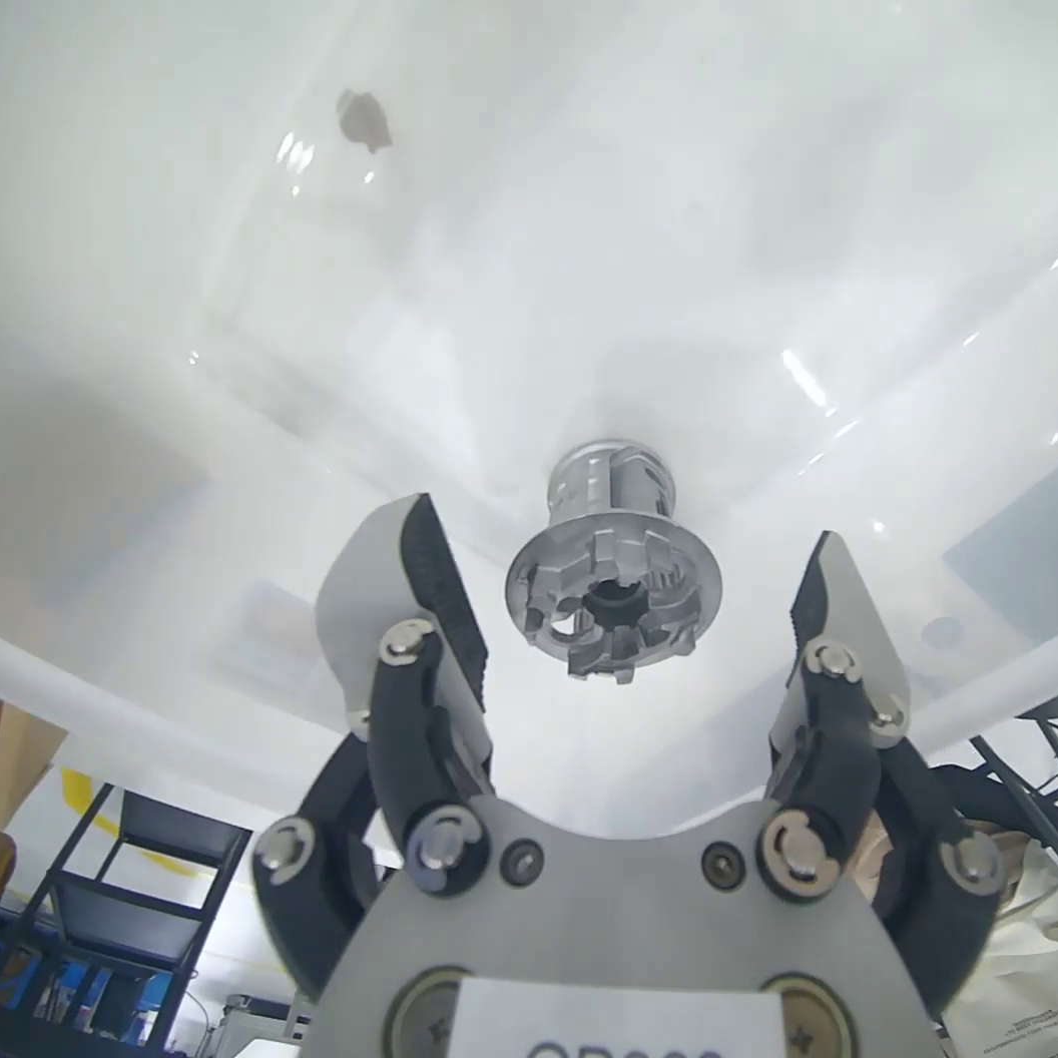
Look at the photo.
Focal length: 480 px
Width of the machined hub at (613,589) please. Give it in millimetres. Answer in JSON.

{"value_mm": 44}

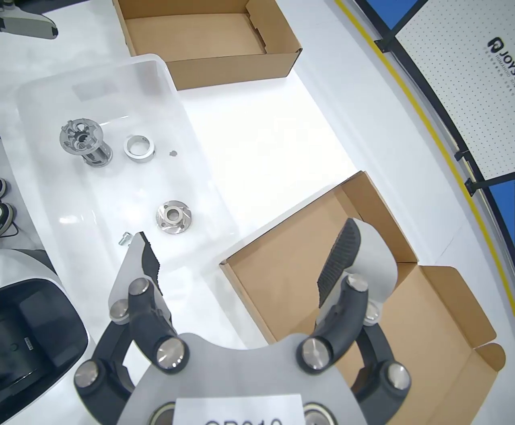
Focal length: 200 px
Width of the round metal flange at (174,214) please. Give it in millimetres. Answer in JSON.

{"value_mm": 54}

